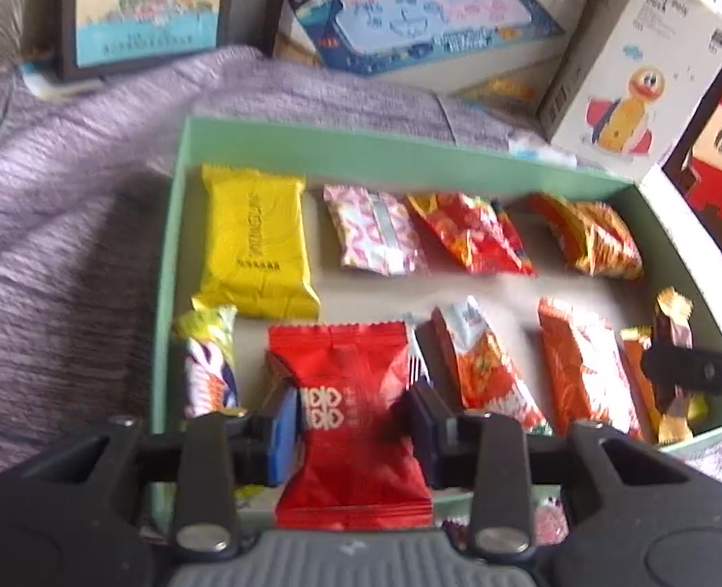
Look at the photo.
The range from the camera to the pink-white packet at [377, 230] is 335 mm.
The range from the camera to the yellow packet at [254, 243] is 288 mm.
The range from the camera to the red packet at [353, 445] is 141 mm.
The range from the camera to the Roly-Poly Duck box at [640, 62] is 421 mm.
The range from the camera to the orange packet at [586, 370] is 296 mm.
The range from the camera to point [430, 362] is 291 mm.
